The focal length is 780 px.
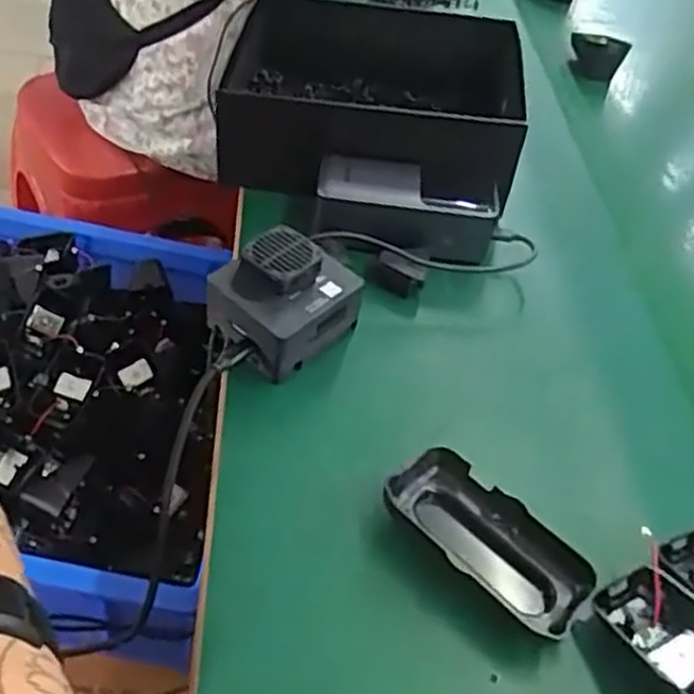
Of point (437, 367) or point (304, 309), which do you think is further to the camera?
point (437, 367)

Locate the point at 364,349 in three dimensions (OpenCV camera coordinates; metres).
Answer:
(0.011, 0.001, 0.532)

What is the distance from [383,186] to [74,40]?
0.656 metres

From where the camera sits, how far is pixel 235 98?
0.570 meters

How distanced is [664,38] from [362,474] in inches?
33.84

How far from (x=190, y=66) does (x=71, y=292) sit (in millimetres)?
380

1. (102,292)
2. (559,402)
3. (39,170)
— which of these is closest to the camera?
(559,402)

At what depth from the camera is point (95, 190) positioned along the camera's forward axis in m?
1.049

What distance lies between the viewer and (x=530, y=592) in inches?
16.65

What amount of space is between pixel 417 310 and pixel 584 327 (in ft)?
0.402

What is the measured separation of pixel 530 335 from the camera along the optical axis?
56.1cm

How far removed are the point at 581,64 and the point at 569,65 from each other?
1.20 inches

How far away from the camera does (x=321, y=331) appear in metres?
0.495

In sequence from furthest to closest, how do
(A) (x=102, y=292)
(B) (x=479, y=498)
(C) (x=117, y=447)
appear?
1. (A) (x=102, y=292)
2. (C) (x=117, y=447)
3. (B) (x=479, y=498)

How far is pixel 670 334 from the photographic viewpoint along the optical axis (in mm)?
598

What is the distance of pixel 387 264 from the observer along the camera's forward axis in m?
0.557

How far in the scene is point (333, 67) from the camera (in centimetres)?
72.1

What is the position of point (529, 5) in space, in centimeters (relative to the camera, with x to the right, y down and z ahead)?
(22.6, -42.4, 97.1)

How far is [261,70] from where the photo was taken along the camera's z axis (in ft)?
2.368

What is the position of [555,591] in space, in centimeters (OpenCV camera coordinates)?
(10.5, 12.4, 41.8)

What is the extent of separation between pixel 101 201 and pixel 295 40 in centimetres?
46.5

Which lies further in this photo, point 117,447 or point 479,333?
point 117,447

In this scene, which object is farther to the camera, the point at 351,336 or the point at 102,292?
the point at 102,292
